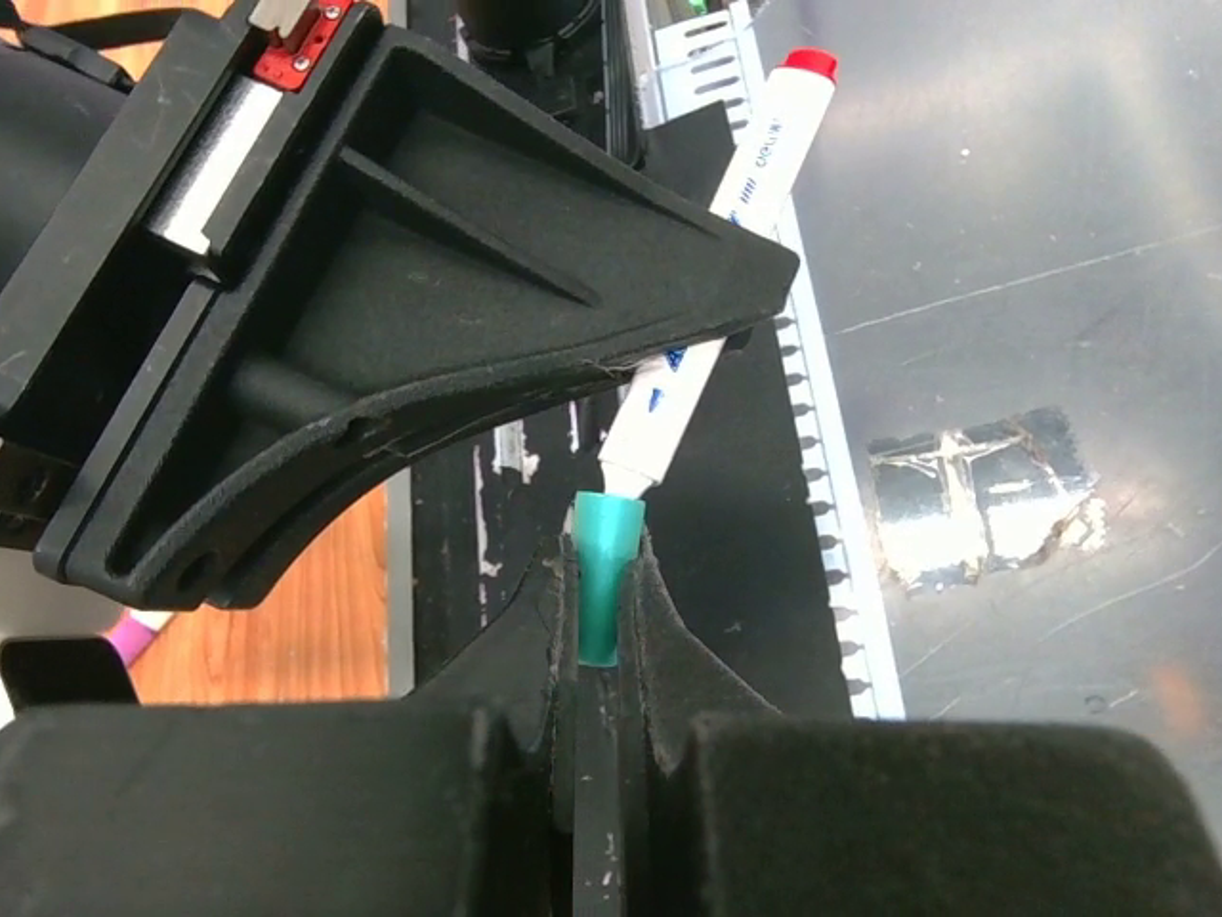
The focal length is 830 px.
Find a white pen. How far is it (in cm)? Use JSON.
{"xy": [799, 90], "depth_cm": 15.9}
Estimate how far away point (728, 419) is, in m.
0.272
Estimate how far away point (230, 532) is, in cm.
12.6
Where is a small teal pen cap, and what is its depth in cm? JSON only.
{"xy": [608, 520], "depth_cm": 14.1}
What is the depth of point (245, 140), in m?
0.122
